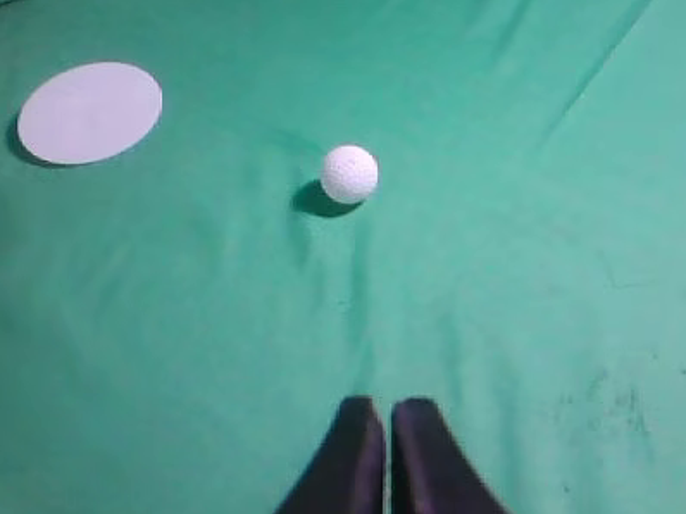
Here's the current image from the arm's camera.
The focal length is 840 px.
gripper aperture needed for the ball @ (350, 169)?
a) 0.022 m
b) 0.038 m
b)
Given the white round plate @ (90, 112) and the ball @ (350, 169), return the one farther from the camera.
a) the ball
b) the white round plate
b)
